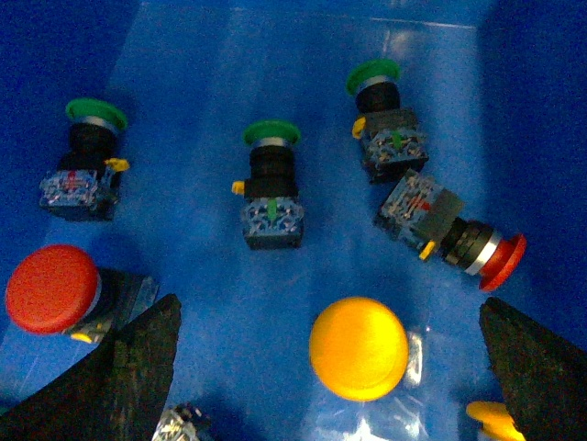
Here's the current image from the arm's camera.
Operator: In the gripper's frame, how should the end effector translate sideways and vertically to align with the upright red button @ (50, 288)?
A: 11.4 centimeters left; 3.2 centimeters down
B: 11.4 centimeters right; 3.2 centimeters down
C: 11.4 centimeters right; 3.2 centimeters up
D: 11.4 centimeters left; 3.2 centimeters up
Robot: A
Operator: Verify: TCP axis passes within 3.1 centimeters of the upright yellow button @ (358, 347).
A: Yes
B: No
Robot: B
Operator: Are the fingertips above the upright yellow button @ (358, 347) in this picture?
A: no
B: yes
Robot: B
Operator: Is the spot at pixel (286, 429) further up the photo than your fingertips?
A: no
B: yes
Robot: A
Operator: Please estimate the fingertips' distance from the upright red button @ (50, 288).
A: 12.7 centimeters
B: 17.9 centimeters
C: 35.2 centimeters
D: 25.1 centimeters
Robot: A
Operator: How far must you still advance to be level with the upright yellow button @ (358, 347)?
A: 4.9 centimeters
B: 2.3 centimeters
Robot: B
